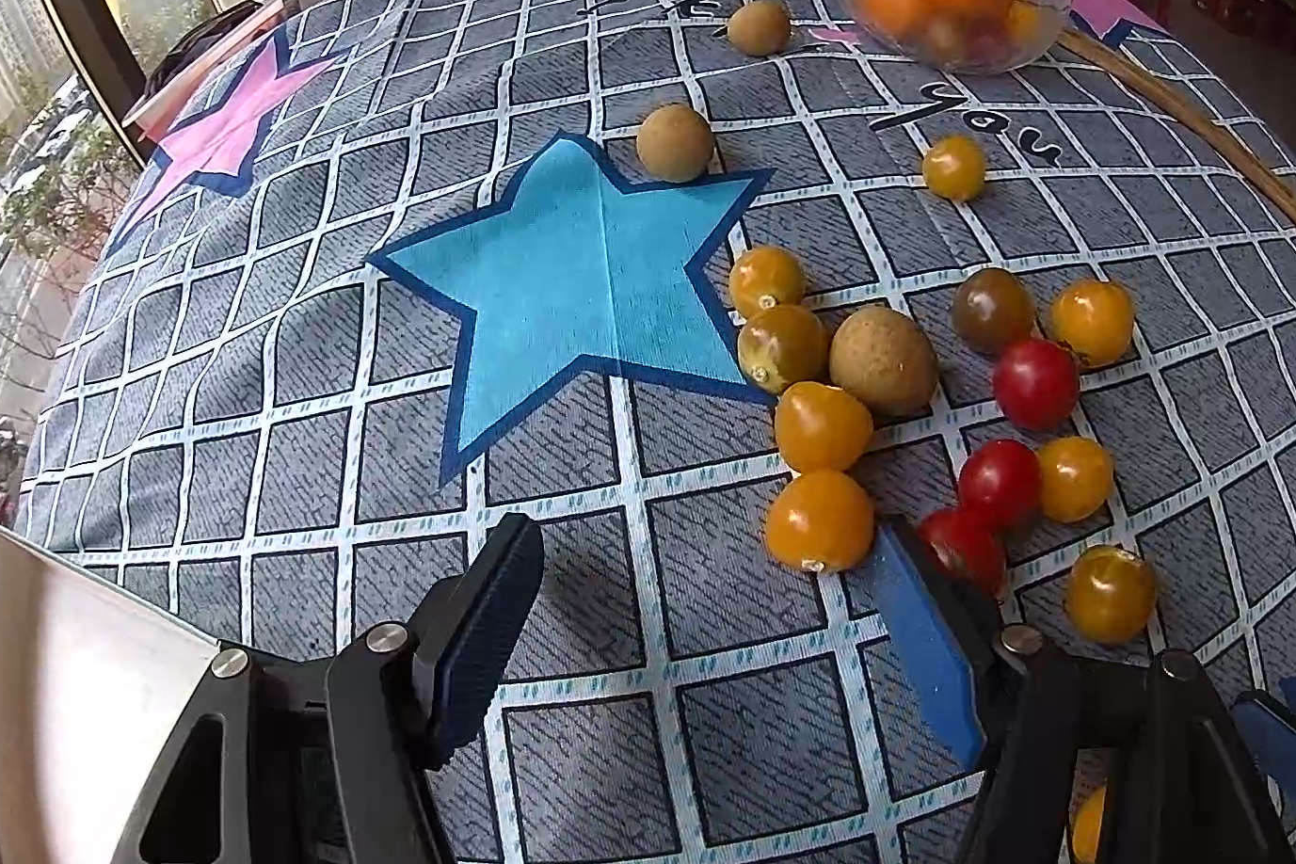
<question>Is the blue star farther from the camera than the red tomato at (963,546)? Answer farther if so, closer if not.</question>
<answer>Farther</answer>
<question>In this wrist-camera shot, is the blue star to the right or the left of the yellow fruit at (817,520)?</question>
<answer>Left</answer>
<question>The red tomato at (963,546) doesn't move. Which way, right or left, does the blue star need to travel in the image to reach it?</question>
<answer>Right</answer>
<question>From this view, does the yellow fruit at (817,520) appear narrower than 5 cm?</question>
<answer>Yes</answer>
<question>To get to the blue star, what vertical direction in the photo does the red tomato at (963,546) need to move in?</question>
<answer>Up</answer>
<question>in the photo, does the yellow fruit at (817,520) have to go down or up to get to the blue star?</question>
<answer>Up</answer>
